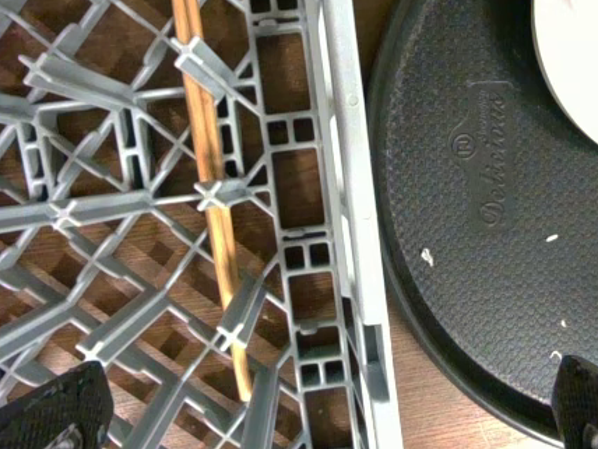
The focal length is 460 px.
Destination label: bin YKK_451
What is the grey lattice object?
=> It is a plastic rack, which looks like a dish rack.
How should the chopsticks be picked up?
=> Grip them across their narrow width and lift straight up, keeping clear of the rack's prongs.
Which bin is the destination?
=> Bin YKK_451
Say the depth of the round black tray @ (558, 293). [mm]
=> 262 millimeters
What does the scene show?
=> A grey plastic rack with an open lattice sits on a brown wood-look surface, with wooden chopsticks lying in it. Beside it is a round black textured tray with a white item at its upper edge and a few small pale bits on it. Dark gripper fingertips show at the lower corners.
Where along the depth axis is pixel (21, 343), counting from the camera? [mm]
=> 215 millimeters
From the camera's point of view, is pixel (322, 14) or pixel (116, 91) farther away?
=> Pixel (116, 91)
